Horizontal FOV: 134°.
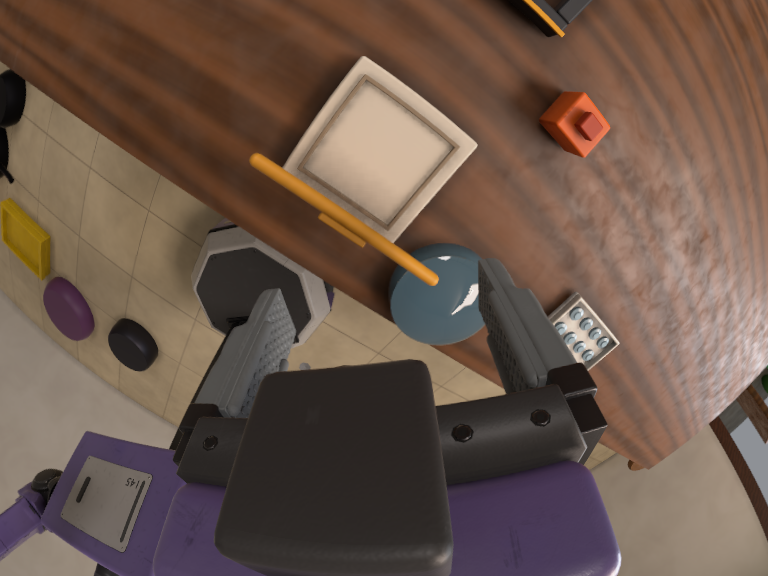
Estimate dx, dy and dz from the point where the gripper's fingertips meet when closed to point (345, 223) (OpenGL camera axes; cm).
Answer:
(-1.9, 4.0, -1.5)

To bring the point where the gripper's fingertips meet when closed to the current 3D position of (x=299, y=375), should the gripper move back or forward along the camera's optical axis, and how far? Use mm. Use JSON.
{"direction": "back", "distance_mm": 103}

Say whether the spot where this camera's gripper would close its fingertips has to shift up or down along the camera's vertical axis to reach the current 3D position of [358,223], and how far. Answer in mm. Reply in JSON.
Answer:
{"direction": "up", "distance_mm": 40}

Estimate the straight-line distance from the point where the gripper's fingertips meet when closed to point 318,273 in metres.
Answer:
0.215

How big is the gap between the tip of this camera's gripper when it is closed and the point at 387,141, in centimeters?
17.1

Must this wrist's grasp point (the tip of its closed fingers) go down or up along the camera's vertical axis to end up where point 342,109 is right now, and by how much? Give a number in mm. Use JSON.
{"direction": "up", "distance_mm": 156}

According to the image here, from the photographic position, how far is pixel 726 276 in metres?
0.353

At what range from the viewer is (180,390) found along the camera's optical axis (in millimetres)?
1694

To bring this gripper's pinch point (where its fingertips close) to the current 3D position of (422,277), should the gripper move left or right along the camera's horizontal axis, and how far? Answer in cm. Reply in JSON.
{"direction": "right", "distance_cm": 2.4}

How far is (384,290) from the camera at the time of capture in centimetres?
37.1

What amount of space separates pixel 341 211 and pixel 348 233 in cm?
1.3

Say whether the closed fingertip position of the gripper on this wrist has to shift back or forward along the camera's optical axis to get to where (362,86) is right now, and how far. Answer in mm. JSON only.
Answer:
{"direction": "forward", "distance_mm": 82}

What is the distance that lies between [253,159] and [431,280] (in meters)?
0.121

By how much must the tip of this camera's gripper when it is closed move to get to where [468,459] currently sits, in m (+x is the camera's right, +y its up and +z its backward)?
(0.018, -0.029, 0.100)

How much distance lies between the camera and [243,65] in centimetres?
23.9

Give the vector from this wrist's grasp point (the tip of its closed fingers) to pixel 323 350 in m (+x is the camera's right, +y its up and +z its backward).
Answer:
(-0.276, -0.282, -1.312)

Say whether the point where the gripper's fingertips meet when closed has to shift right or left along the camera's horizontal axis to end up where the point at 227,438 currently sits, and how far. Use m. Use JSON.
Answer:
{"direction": "left", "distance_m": 0.037}

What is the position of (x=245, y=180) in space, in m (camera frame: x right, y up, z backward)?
(-0.141, 0.110, -0.302)

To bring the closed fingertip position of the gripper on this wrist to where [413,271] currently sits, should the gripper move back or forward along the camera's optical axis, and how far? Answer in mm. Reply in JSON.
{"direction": "forward", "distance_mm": 31}
